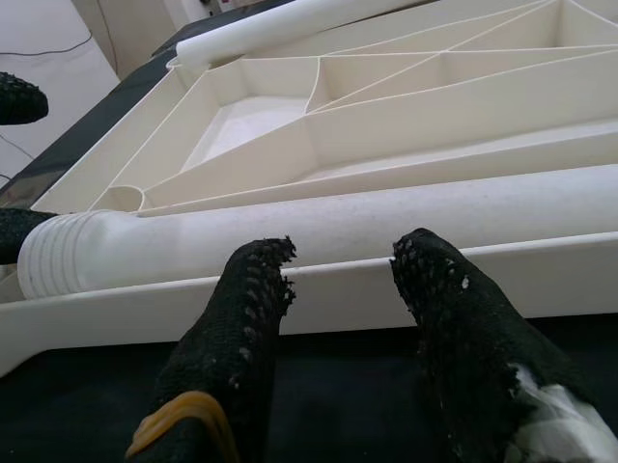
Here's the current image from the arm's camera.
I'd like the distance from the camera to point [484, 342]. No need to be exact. 0.06 metres
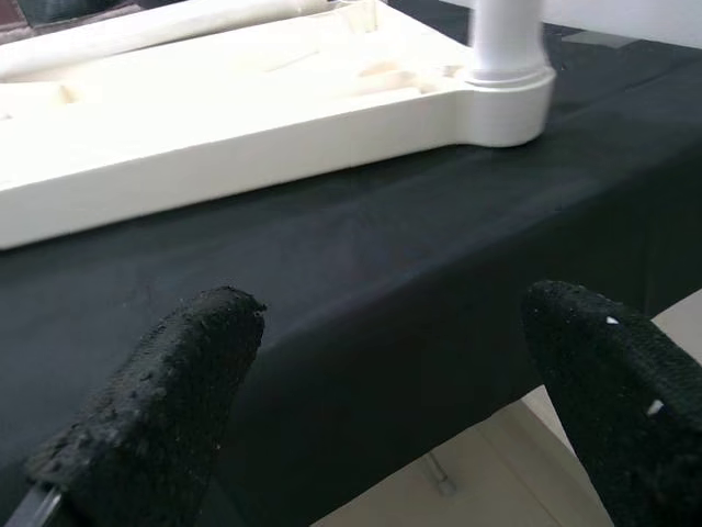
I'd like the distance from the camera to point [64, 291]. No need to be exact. 0.22 metres
